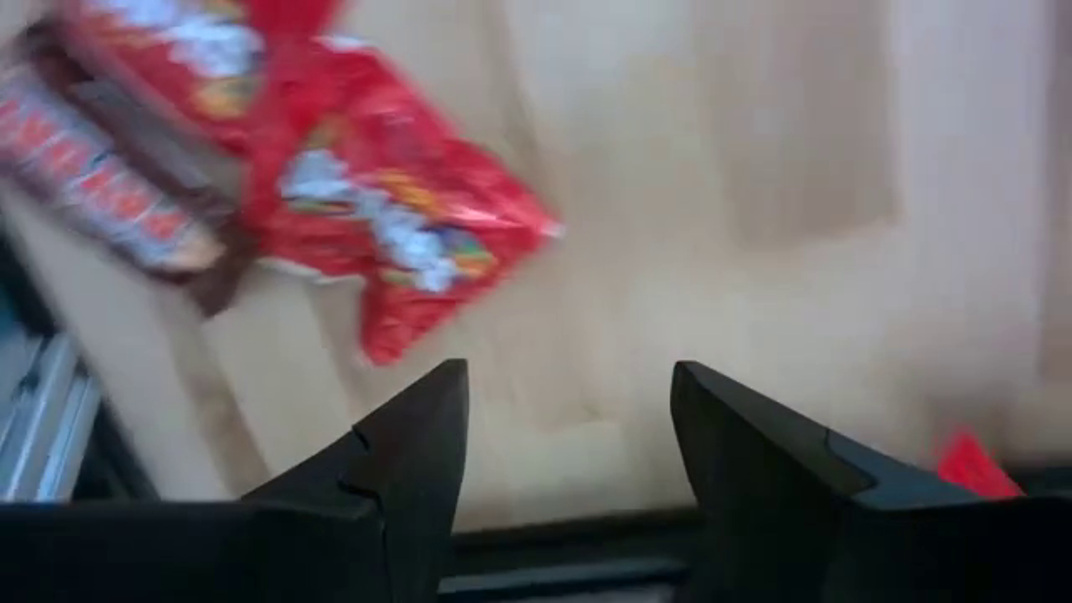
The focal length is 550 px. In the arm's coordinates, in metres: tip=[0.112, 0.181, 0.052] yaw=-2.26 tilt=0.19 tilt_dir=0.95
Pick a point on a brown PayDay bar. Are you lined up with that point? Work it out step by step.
Brown PayDay bar: pixel (136, 200)
Spot straight below the gripper: (605, 291)
Gap right in the picture ≈ -0.134 m
Gap up in the picture ≈ 0.027 m
Picture right, in the arm's axes = (cos(yaw), sin(yaw)) = (cos(-2.26), sin(-2.26)) = (-0.636, -0.772)
Picture up, in the arm's axes = (-sin(yaw), cos(yaw)) = (0.772, -0.636)
Move = gap right × picture right + gap up × picture up = -0.134 × (-0.636, -0.772) + 0.027 × (0.772, -0.636) = (0.106, 0.086) m
New position = tip + move = (0.112, 0.181) + (0.106, 0.086) = (0.218, 0.267) m
Length of the move = √(0.106² + 0.086²) = 0.136 m
Lined up (within 0.02 m)? 0.136 ≥ 0.02, so no
